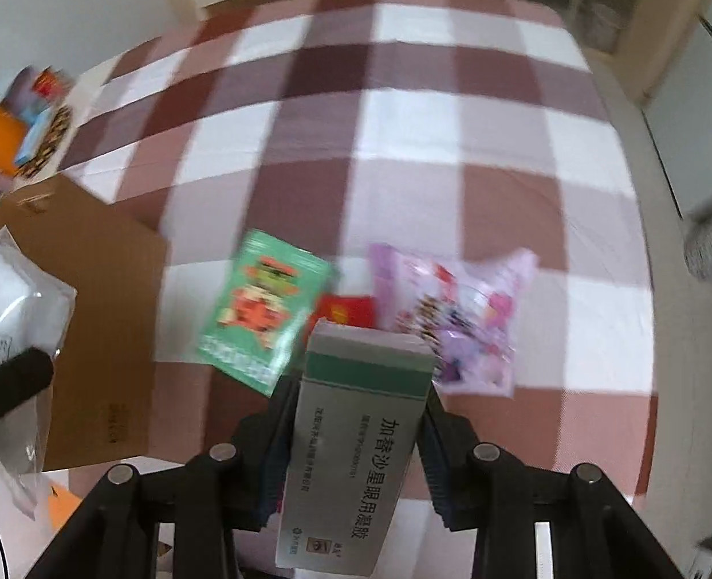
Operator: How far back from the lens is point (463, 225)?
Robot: around 29.6 cm
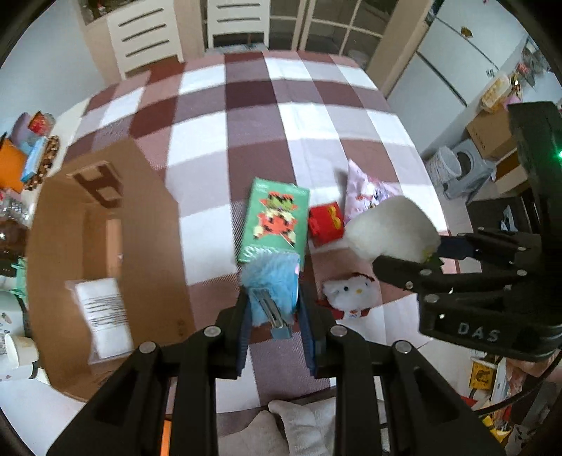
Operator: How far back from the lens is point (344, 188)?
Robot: around 34.4 cm
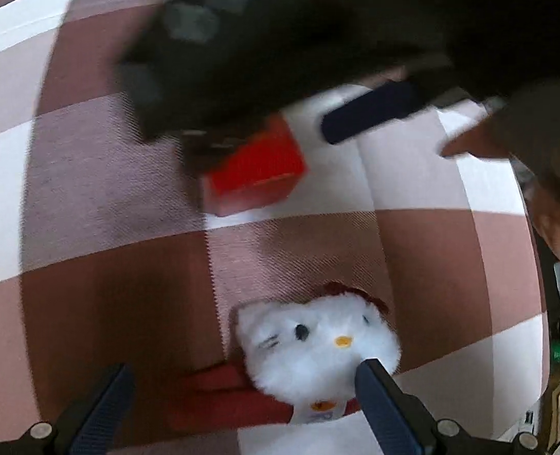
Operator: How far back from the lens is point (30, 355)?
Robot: around 11.8 cm
